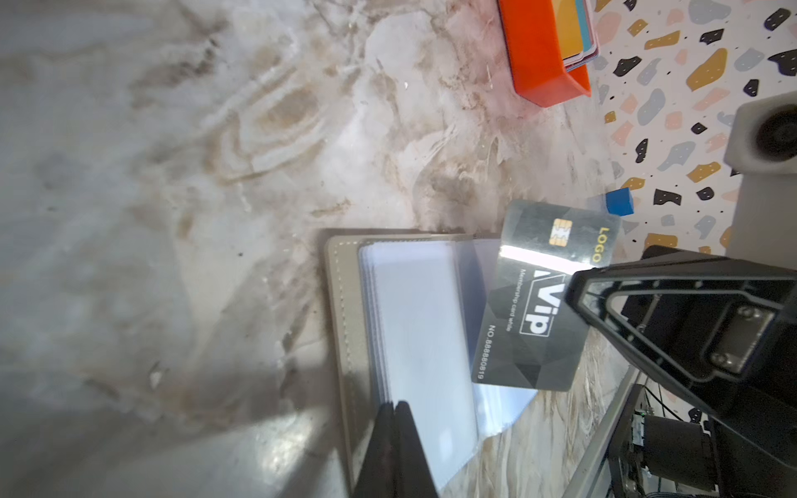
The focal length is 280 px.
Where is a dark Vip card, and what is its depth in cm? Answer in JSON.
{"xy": [557, 241], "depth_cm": 12.7}
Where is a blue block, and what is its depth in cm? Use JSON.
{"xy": [618, 198], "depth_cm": 45.0}
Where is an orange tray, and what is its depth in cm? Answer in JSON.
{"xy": [543, 81], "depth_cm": 23.6}
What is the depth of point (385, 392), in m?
0.11
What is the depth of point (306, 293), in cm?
9.8
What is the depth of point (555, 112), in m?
0.33
